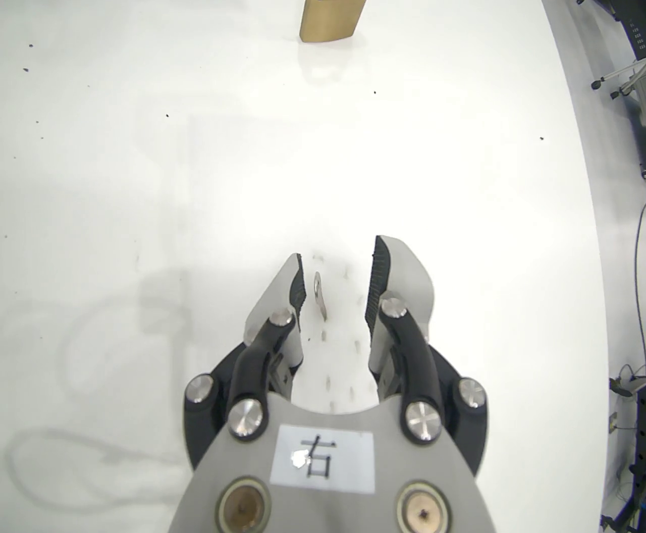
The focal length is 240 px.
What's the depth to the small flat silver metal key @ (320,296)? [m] 0.155m
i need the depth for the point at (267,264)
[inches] 5.9in
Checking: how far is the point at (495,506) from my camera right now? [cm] 17.3cm
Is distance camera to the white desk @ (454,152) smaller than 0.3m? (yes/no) yes
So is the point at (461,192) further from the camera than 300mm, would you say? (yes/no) no
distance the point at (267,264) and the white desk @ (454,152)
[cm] 17.5cm
